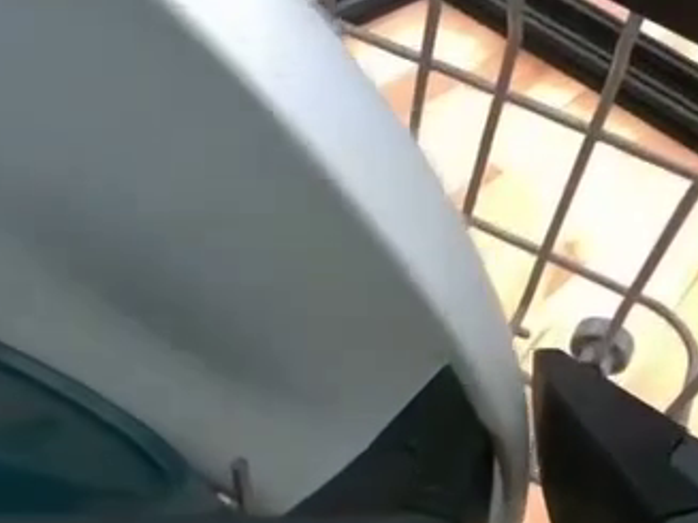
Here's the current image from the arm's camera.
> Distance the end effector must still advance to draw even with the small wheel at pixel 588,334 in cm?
18.3 cm
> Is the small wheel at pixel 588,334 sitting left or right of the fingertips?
right
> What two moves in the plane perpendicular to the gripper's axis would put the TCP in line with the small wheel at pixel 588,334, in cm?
right by 5.1 cm, down by 7.9 cm
